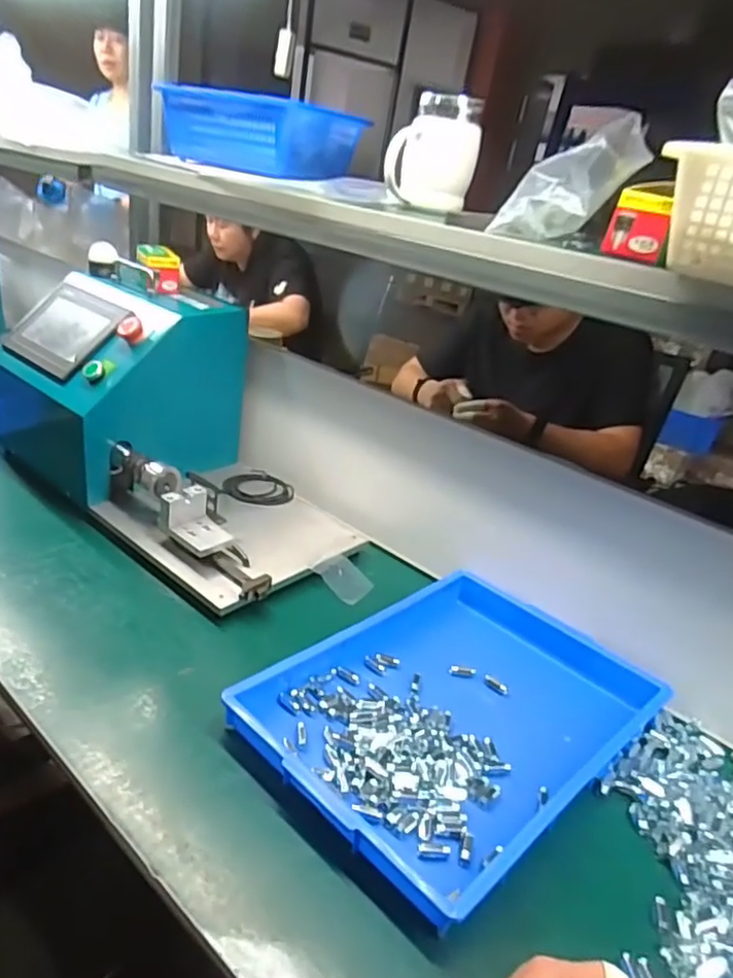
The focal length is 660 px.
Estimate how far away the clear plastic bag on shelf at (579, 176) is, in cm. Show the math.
Opposite edges: (508, 236), (636, 113)
Real size: about 18.0 cm
Size in pixels = sqrt((636 - 508)^2 + (236 - 113)^2) = 178 px
Depth = focal length * real size / size in pixels = 660 * 18.0 / 178 = 66.7 cm
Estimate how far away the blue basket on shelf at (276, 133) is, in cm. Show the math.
Opposite edges: (156, 88), (370, 123)
Real size: about 34.6 cm
Size in pixels = sqrt((370 - 156)^2 + (123 - 88)^2) = 217 px
Depth = focal length * real size / size in pixels = 660 * 34.6 / 217 = 105.2 cm
